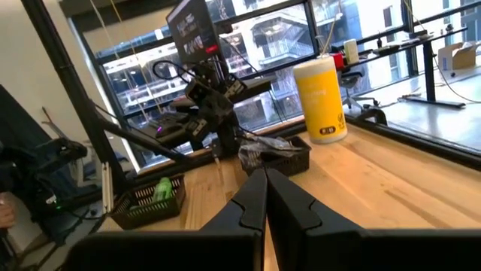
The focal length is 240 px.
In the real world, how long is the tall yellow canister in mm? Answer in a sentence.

I'd say 216 millimetres.

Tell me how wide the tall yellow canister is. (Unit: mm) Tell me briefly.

Close to 98 millimetres.

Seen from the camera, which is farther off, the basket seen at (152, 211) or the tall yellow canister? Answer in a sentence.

The farther one is the tall yellow canister.

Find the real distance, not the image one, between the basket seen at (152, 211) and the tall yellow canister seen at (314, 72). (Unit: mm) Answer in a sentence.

I'd say 491 millimetres.

